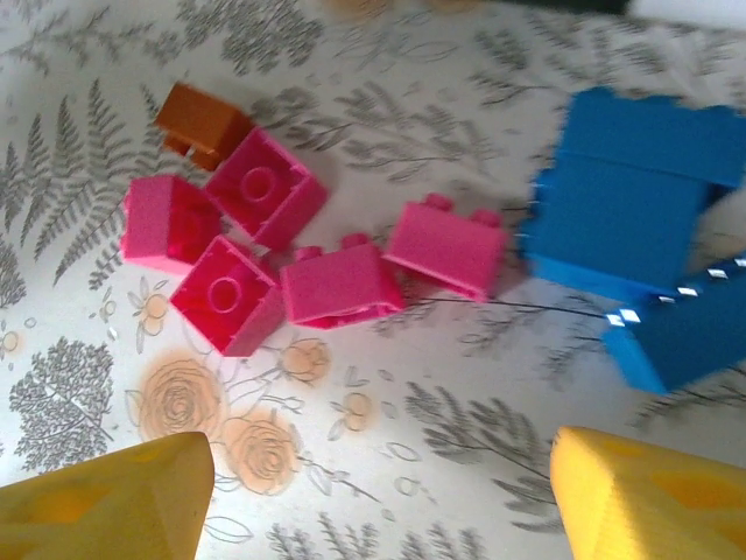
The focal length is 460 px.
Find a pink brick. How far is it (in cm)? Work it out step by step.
Pixel: (229, 296)
Endpoints: (197, 262), (268, 334)
Size in the image = √((268 - 197)² + (334 - 262)²) = 101 px
Real size ≈ 3.7 cm
Depth = focal length × real size / size in the image = 460 × 3.7 / 101 = 16.9 cm
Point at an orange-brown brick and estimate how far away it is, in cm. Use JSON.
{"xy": [201, 123], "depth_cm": 16.4}
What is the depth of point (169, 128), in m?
0.167
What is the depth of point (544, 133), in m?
0.163
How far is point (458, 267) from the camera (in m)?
0.132
